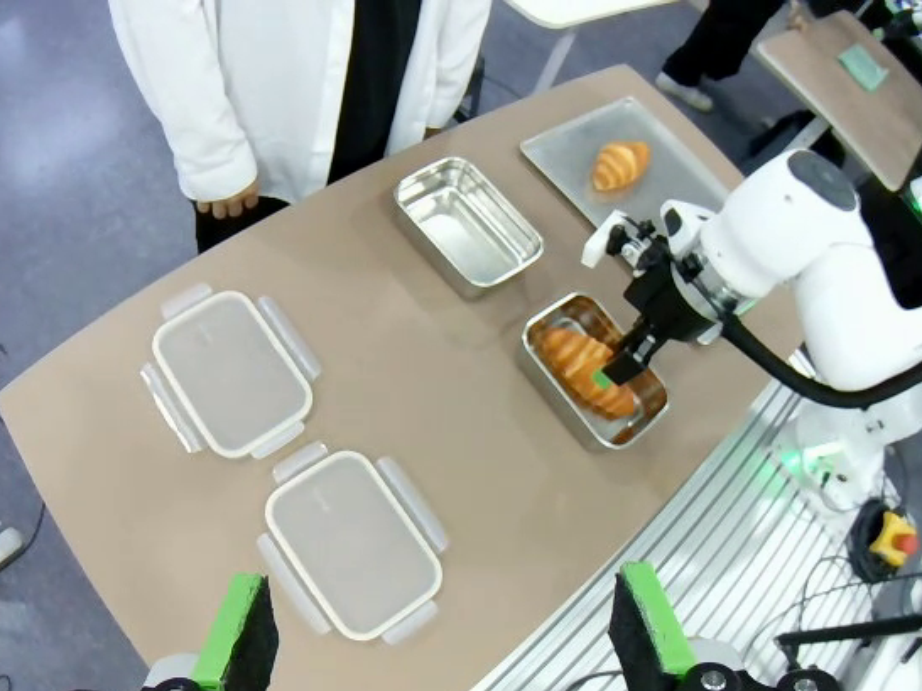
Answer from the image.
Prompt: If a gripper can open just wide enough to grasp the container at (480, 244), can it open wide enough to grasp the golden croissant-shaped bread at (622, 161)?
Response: yes

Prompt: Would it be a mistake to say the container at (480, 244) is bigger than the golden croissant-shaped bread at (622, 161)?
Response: no

